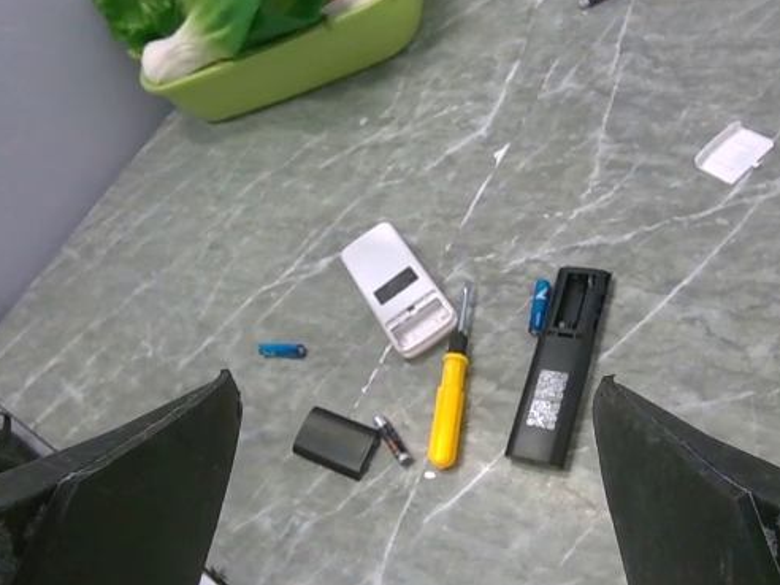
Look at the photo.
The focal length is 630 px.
Can you confirm the blue battery located at (541, 292) lies to the right of the end effector? yes
Compute the distance from the fingertips to the yellow-handled screwdriver. Round it. Write numbers in words. twenty-nine centimetres
